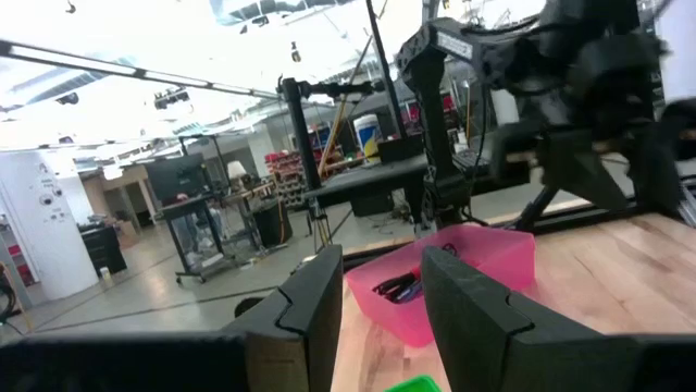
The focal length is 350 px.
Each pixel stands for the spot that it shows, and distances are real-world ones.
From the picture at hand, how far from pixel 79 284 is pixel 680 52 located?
20.774ft

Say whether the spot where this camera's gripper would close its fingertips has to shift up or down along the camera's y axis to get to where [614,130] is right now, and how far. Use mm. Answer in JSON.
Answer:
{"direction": "up", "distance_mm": 81}

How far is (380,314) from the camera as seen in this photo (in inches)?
20.00

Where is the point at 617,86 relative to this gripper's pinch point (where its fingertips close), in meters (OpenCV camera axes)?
(0.215, -0.115, 0.186)

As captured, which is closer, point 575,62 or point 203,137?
point 575,62

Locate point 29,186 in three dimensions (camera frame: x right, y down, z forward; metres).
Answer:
(-3.470, -0.140, 3.762)

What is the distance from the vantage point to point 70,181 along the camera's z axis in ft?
14.613

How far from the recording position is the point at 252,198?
390.8cm

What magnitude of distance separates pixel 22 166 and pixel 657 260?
5123 mm

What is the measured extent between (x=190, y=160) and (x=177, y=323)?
169.0 cm

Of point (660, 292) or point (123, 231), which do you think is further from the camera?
point (123, 231)

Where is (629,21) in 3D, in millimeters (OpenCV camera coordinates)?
(247, -158, 309)

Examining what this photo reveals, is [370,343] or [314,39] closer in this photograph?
[370,343]

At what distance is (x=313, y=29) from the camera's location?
445.2 centimetres

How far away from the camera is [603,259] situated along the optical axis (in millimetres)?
529

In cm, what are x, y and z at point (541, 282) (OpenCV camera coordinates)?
(28.2, 12.3, 51.9)

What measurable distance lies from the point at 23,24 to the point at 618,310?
4.494m

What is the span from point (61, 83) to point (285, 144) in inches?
101.69

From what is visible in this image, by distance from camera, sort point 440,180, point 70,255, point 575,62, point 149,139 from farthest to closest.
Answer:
point 149,139 → point 70,255 → point 440,180 → point 575,62

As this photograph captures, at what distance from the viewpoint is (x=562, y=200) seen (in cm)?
76.6

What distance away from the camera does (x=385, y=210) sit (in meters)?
3.633

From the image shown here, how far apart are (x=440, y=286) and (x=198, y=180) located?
384.5 cm

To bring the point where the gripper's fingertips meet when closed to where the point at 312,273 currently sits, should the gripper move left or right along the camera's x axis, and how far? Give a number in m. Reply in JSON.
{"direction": "left", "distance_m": 0.019}

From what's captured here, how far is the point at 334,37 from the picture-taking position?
4.477 m

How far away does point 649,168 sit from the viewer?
297mm

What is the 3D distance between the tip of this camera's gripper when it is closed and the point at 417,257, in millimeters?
539

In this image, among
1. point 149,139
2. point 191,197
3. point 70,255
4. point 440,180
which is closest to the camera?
point 440,180
